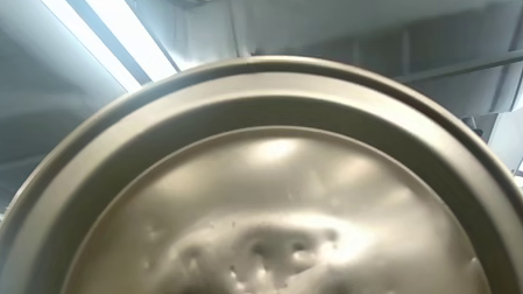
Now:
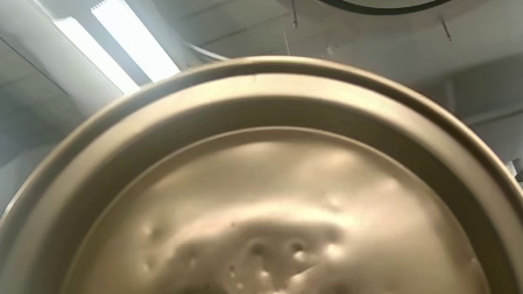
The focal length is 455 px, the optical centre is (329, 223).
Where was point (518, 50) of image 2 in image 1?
[477, 5]
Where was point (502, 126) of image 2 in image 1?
[455, 83]
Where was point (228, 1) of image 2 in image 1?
out of view
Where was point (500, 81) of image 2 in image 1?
[456, 35]
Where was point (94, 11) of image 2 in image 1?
out of view
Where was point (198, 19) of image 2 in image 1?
out of view
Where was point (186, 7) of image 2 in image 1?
out of view
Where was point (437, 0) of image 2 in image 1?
out of view
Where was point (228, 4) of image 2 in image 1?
out of view
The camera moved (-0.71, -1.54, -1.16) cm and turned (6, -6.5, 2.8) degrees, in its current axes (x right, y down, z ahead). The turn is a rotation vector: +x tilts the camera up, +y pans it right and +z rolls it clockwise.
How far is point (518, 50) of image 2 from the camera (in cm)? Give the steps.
In image 1: (477, 5)
Lens distortion: small
Without the rotation = (477, 5) rotated by (-6, 6.5, -2.8) degrees = (518, 45)
Disparity in y = 45 - 50 = -5 px, too small to triangulate
Depth ~ 166.3 cm
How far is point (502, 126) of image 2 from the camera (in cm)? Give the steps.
In image 1: (455, 83)
Lens distortion: small
Without the rotation = (455, 83) rotated by (-6, 6.5, -2.8) degrees = (502, 122)
Disparity in y = 122 - 126 = -4 px, too small to triangulate
Depth ~ 200.3 cm
